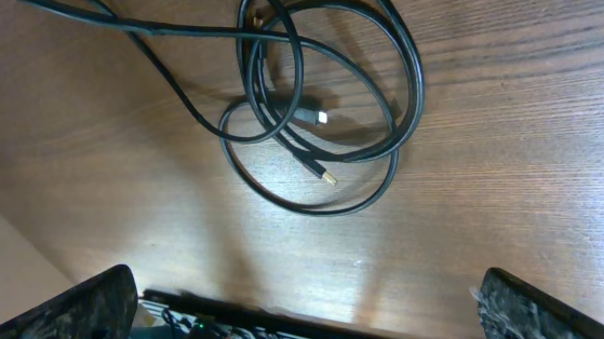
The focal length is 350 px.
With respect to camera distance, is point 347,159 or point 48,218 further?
point 48,218

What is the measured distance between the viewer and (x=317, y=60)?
0.246 metres

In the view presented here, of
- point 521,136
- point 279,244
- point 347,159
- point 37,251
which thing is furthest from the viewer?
point 37,251

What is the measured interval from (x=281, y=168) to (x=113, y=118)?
20.9 cm

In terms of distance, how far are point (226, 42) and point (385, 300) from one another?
12.18 inches

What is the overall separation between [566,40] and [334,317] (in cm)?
39.5

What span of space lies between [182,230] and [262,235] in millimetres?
142

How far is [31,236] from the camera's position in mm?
833

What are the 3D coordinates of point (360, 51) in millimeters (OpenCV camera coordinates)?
(39, -78, 229)

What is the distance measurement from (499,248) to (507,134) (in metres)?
0.107

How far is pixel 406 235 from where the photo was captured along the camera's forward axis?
313 mm

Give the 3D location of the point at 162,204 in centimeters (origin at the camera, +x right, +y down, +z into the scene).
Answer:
(-18.4, 4.6, 46.6)

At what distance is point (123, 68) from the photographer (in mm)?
336

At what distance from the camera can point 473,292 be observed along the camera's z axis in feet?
1.055

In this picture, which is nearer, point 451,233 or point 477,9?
point 477,9

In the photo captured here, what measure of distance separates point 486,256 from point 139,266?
0.582 metres

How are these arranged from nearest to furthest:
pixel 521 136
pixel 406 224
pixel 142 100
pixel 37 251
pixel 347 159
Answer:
1. pixel 521 136
2. pixel 347 159
3. pixel 406 224
4. pixel 142 100
5. pixel 37 251

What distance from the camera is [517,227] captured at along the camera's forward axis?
0.851ft

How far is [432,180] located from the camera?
266 millimetres

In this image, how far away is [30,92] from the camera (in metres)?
0.435

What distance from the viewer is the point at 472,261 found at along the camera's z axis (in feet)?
0.980

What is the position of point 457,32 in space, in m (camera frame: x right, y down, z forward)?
(0.090, -0.079, 0.198)

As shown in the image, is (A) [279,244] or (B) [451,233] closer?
(B) [451,233]
